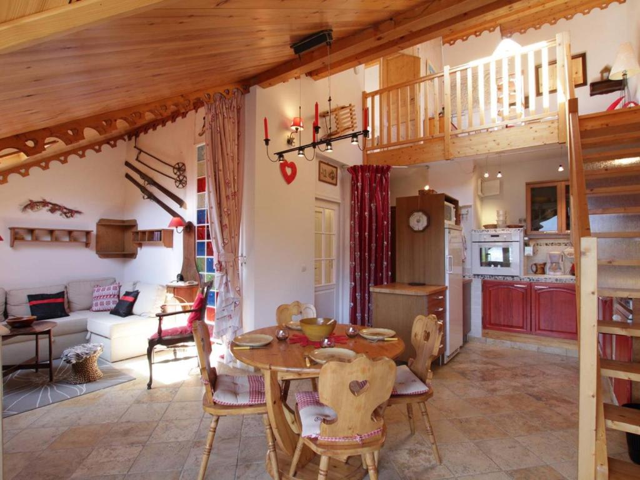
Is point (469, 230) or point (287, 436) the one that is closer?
point (287, 436)

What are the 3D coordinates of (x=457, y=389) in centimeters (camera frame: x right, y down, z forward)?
(137, 148, 328)

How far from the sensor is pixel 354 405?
58.6 inches

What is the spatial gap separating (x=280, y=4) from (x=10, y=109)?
211 cm

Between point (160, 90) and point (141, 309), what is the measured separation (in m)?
2.79

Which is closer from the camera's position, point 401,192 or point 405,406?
point 405,406

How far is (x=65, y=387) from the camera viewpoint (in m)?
3.24

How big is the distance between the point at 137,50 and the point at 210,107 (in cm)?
154

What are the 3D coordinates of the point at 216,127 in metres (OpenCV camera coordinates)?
(-1.14, -1.24, 3.66)

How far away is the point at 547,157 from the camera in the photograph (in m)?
5.29

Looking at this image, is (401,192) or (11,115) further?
(401,192)

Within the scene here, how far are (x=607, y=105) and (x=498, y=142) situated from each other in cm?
257

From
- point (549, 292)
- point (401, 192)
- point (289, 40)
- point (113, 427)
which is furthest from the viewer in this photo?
point (401, 192)

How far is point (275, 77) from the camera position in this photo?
3514 millimetres

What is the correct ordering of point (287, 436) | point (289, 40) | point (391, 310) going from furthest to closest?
point (391, 310), point (289, 40), point (287, 436)

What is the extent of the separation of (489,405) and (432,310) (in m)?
1.02

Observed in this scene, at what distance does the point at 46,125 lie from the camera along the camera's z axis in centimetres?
331

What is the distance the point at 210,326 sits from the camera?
4133mm

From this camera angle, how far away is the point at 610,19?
204 inches

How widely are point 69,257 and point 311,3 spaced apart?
5.08 meters

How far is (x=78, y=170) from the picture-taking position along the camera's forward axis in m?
5.20

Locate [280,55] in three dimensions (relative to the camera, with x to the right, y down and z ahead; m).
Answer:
(-0.39, -1.82, 3.27)

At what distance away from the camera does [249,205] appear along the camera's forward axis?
12.0 ft
